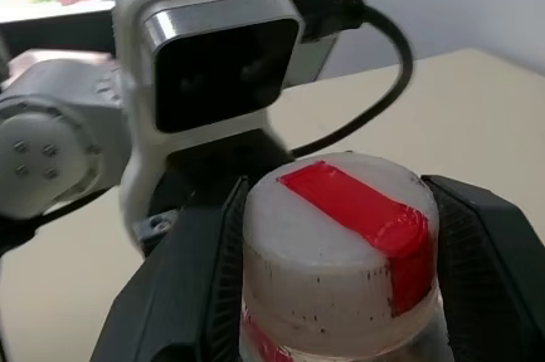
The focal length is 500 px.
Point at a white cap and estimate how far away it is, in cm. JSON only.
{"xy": [319, 282], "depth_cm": 7.9}
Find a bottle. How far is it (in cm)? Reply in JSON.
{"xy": [344, 345], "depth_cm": 8.4}
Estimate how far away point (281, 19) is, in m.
0.13
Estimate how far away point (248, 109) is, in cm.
15.6
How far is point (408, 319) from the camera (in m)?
0.08
